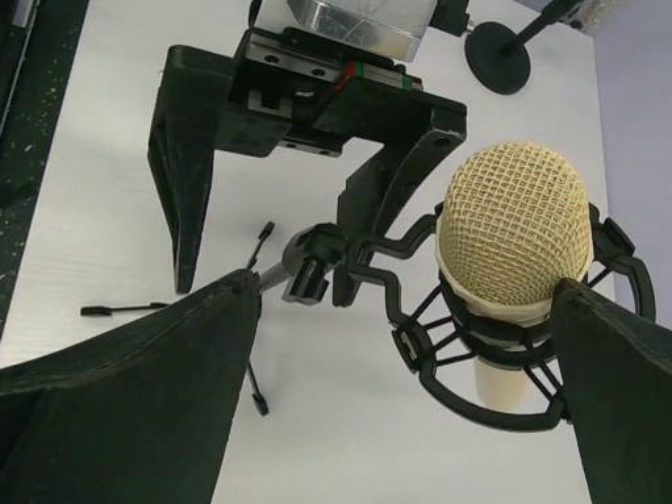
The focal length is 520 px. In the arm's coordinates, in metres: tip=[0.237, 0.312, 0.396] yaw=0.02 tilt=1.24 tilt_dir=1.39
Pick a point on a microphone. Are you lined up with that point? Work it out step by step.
Microphone: at (512, 233)
Going straight down, the gripper lands at: (197, 352)
Gap right in the image ≈ 0.022 m
Gap up in the image ≈ 0.014 m
Image right, in the arm's axes = (cos(yaw), sin(yaw)) = (cos(0.02), sin(0.02)) = (1.000, 0.020)
Image up, in the arm's axes = (-sin(yaw), cos(yaw)) = (-0.020, 1.000)
Move = gap right · image right + gap up · image up = 0.022 · (1.000, 0.020) + 0.014 · (-0.020, 1.000) = (0.022, 0.014) m
New position = tip + move = (0.237, 0.312) + (0.022, 0.014) = (0.259, 0.326) m
Distance to move = √(0.022² + 0.014²) = 0.026 m
Lined up (within 0.02 m)? 0.026 ≥ 0.02, so no
